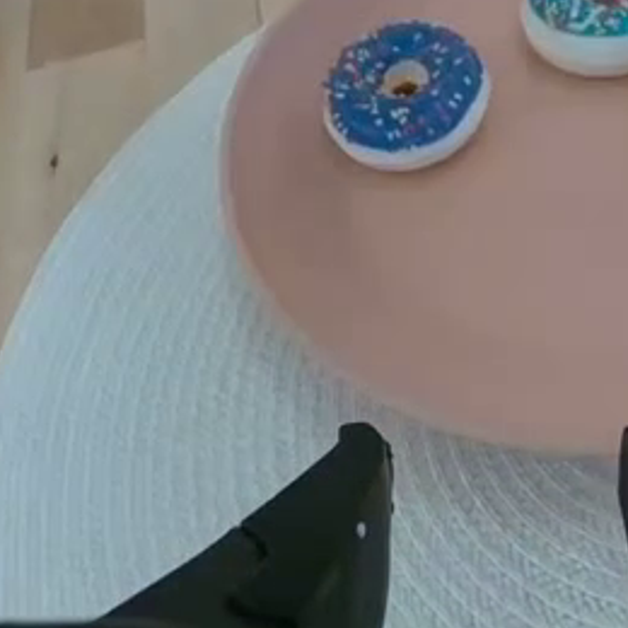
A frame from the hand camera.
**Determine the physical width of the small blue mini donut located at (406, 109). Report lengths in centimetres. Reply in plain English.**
About 4.7 cm, judging by the image.

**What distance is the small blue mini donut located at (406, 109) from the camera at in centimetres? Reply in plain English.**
Roughly 22.1 cm from the viewpoint.

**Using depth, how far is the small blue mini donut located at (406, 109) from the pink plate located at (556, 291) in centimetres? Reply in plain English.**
Looks like 6.8 cm.

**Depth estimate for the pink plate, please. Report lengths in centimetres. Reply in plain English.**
The depth is 20.4 cm.

